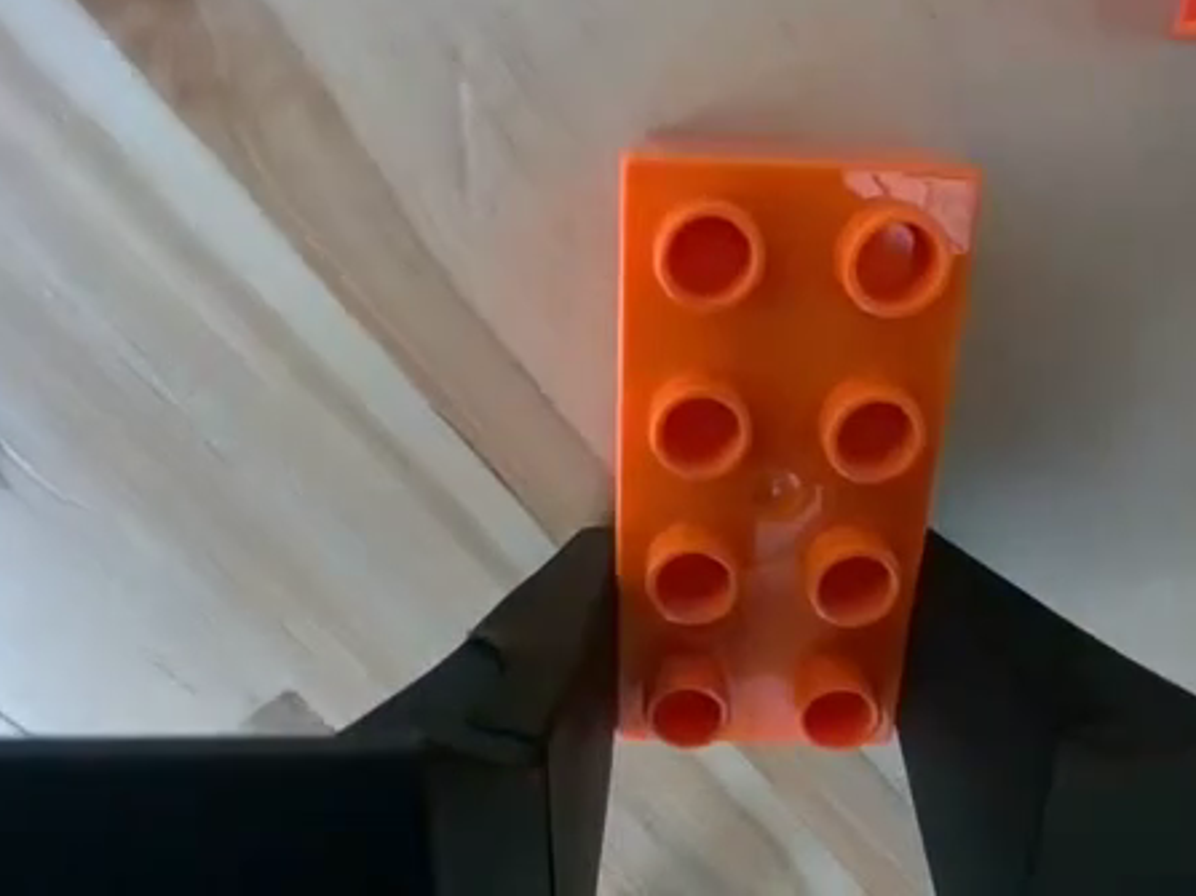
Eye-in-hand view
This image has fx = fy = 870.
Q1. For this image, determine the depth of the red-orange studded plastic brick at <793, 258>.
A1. It's about 7.5 centimetres away.

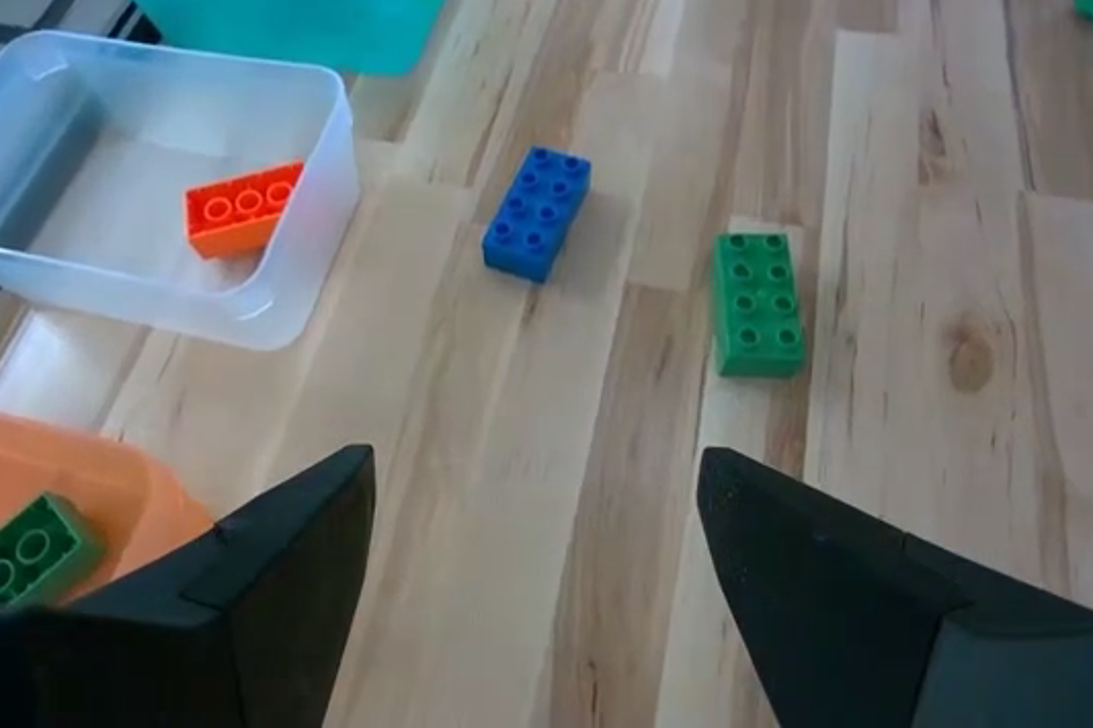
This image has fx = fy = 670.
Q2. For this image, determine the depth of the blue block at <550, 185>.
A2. It's about 31.6 centimetres away.

